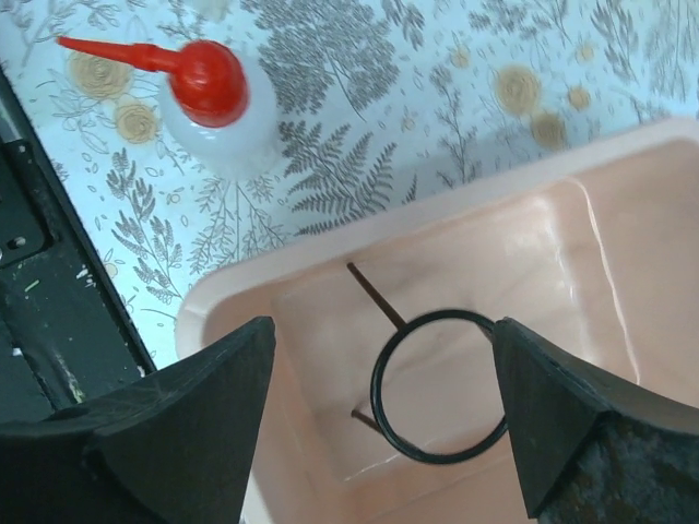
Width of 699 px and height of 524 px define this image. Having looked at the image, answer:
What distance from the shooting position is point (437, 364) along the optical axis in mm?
370

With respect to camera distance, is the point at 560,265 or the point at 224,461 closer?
the point at 224,461

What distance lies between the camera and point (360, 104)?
13.94 inches

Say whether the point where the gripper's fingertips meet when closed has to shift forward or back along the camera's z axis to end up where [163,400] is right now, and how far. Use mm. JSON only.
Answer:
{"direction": "back", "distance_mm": 67}

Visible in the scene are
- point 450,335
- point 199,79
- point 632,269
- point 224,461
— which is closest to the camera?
point 224,461

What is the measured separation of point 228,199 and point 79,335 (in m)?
0.14

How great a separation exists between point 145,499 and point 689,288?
12.25 inches

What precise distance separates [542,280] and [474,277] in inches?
2.32

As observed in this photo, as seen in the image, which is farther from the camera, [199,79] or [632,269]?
[632,269]

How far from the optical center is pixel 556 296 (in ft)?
1.24

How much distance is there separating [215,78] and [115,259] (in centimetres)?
18.8

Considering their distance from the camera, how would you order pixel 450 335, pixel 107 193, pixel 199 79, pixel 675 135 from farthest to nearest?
pixel 450 335
pixel 107 193
pixel 675 135
pixel 199 79

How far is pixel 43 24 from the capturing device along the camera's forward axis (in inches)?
12.92

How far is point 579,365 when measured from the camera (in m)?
0.10

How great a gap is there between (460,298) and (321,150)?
0.16 meters

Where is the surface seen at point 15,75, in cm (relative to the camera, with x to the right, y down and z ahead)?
(-21.9, -12.3, 32.7)

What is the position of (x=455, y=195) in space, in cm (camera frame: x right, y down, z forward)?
(5.0, -3.1, 21.6)

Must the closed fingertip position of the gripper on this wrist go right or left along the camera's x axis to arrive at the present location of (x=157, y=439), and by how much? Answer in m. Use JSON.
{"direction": "left", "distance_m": 0.041}

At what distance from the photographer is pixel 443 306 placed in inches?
14.47

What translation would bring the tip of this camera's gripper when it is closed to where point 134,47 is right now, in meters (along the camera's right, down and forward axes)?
(-0.099, -0.108, 0.052)

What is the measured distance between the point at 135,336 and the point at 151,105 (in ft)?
0.53

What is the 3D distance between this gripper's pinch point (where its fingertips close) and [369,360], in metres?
0.22

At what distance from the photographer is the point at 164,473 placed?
78 millimetres

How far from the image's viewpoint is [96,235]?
33.6cm

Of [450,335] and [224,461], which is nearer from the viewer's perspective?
[224,461]

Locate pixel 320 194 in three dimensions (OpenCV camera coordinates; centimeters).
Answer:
(-2.1, -5.0, 35.4)

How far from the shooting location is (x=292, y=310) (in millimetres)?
354
